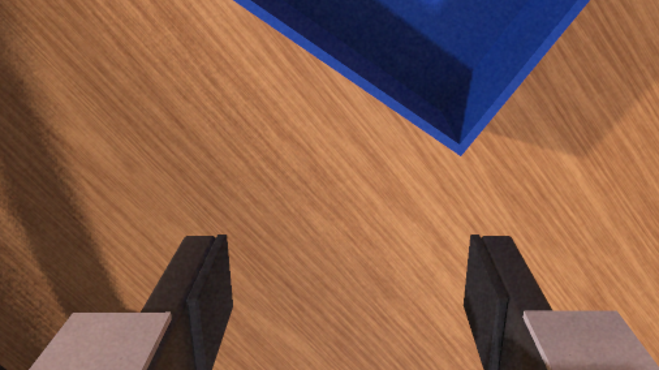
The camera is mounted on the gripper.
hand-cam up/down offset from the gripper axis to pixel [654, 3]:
Up 2.0 inches.
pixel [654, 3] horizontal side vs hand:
Right.
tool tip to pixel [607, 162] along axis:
6.9 inches.
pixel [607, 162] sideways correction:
Right 6.4 inches.
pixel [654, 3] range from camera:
11.1 inches.
